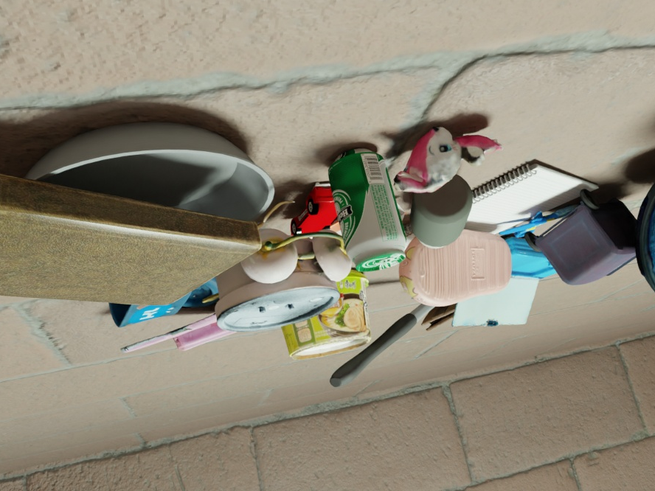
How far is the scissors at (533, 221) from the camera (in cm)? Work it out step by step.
Edge pixels: (503, 236), (574, 205)
Physical size parallel to the image plane ~ 10.4 cm
Size in the image = sqrt((574 - 503)**2 + (236 - 205)**2) = 77 px
Focal length ~ 680 px
Distance = focal length * physical size / size in the image = 680 * 10.4 / 77 = 91.8 cm
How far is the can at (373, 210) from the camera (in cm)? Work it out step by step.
Edge pixels: (350, 149), (384, 269)
Physical size parallel to the image plane ~ 10.8 cm
Size in the image = sqrt((384 - 350)**2 + (269 - 149)**2) = 125 px
Distance = focal length * physical size / size in the image = 680 * 10.8 / 125 = 58.8 cm
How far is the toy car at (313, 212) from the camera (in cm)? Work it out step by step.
Edge pixels: (327, 181), (294, 234)
Physical size parallel to the image plane ~ 6.3 cm
Size in the image = sqrt((327 - 294)**2 + (234 - 181)**2) = 62 px
Distance = focal length * physical size / size in the image = 680 * 6.3 / 62 = 69.1 cm
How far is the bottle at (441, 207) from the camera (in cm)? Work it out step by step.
Edge pixels: (453, 177), (453, 242)
Physical size parallel to the image plane ~ 6.8 cm
Size in the image = 242 - 177 = 65 px
Distance = focal length * physical size / size in the image = 680 * 6.8 / 65 = 71.1 cm
